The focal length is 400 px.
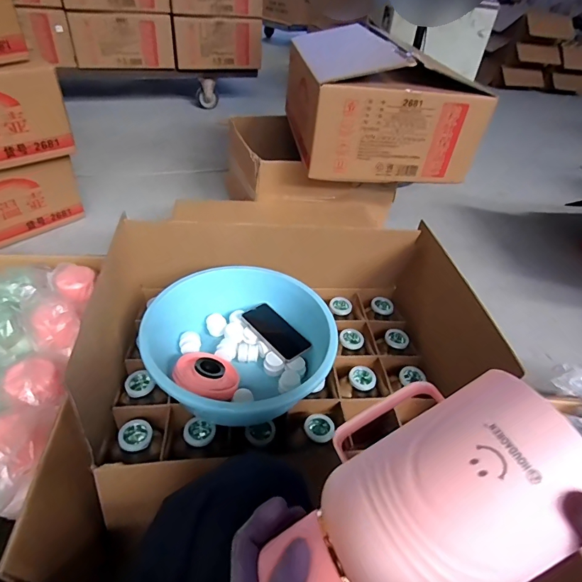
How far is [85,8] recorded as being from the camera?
1.95 meters

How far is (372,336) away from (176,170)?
137.7cm

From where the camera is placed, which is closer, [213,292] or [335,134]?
[213,292]

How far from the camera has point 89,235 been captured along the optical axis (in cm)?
146.3

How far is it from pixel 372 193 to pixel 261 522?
1291 millimetres

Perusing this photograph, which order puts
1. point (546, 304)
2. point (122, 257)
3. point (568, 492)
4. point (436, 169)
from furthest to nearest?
point (546, 304) > point (436, 169) > point (122, 257) > point (568, 492)

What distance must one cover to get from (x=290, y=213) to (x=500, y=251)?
3.041ft

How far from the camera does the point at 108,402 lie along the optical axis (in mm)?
714

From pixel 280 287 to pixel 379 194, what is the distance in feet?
2.56

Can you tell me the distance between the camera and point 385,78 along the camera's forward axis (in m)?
1.14

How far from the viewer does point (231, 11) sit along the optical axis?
2.29 metres

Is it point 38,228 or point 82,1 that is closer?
point 38,228

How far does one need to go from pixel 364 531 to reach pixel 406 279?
0.79m

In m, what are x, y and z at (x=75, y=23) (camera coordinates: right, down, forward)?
(-1.063, -1.318, 1.958)

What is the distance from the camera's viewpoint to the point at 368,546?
0.26 metres

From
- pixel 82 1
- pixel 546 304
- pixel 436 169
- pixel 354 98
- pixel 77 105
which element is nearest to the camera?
pixel 354 98

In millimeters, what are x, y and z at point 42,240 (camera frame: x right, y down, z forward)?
(-852, -174, 1360)

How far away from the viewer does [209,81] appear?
238.1 centimetres

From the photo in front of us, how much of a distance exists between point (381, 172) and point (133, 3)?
1.73m

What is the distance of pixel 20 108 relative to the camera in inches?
44.40

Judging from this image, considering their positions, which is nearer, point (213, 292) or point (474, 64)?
point (213, 292)

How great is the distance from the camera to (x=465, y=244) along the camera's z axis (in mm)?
1614

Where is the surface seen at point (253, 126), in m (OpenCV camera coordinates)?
(-0.143, -0.631, 1.524)
